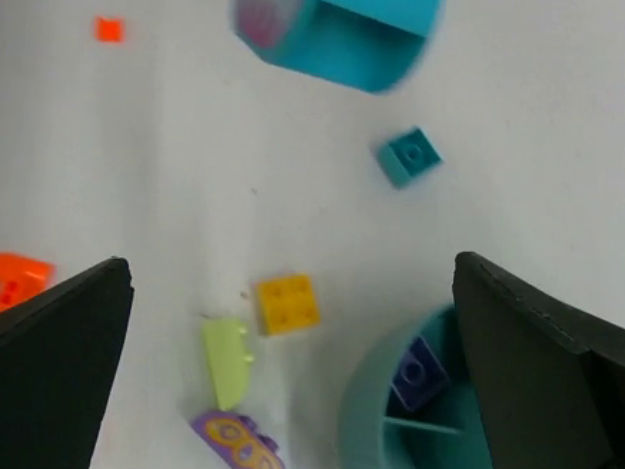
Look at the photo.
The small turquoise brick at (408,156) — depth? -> 40.2 cm
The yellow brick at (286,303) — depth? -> 34.1 cm
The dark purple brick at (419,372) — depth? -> 32.0 cm
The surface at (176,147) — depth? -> 37.4 cm
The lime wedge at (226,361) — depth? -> 31.1 cm
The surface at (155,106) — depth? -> 37.9 cm
